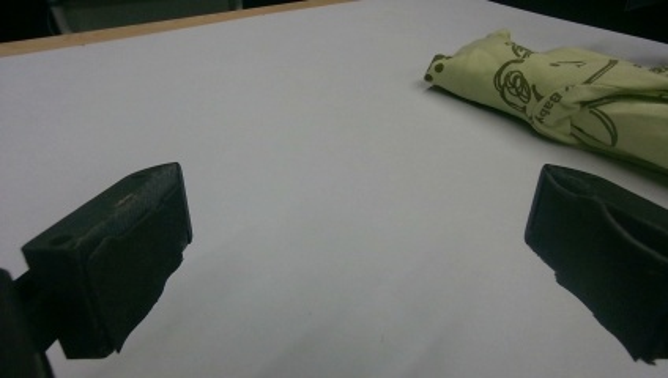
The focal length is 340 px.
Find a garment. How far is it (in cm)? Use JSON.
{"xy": [575, 95], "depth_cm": 21.6}
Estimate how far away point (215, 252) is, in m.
0.150
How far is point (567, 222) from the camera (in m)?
0.072
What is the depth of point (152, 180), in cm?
7.5
